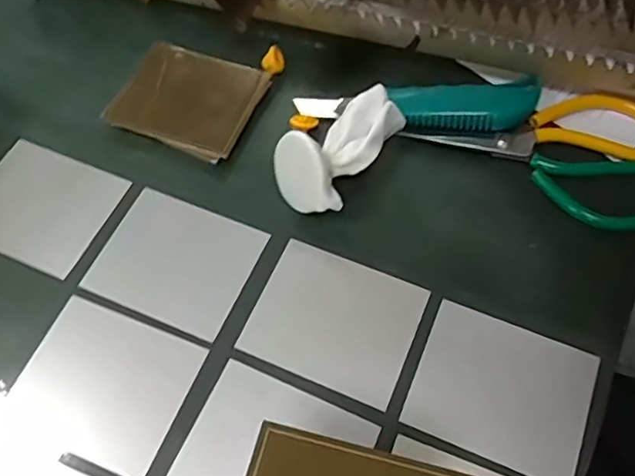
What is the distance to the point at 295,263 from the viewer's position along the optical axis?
15.21 inches

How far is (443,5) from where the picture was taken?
41.8cm

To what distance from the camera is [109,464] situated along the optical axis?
1.122ft

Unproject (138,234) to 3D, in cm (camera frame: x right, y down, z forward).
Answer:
(-12.0, -0.3, 40.5)

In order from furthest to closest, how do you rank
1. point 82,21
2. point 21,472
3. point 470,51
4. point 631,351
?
point 631,351 > point 82,21 > point 470,51 > point 21,472

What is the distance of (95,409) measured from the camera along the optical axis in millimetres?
357

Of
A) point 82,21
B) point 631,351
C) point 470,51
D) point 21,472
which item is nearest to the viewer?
point 21,472

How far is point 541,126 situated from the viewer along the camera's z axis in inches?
15.96

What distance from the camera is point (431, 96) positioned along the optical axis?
42.1cm

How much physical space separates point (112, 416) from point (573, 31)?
40.7cm

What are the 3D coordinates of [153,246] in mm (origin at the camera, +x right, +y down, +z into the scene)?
(-109, 5, 399)

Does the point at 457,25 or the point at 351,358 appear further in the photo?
the point at 457,25

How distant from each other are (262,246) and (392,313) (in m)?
0.098

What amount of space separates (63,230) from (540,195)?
328mm

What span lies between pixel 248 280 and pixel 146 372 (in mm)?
82

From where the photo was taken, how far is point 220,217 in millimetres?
405

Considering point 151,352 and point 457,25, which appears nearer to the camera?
point 151,352

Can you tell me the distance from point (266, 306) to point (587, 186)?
236 millimetres

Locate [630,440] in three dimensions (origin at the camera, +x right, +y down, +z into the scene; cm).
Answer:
(24.8, 16.0, 44.8)

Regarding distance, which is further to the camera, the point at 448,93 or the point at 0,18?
the point at 0,18

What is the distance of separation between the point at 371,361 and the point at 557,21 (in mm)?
280

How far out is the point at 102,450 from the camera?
1.134ft

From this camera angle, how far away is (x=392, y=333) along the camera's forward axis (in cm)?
36.3
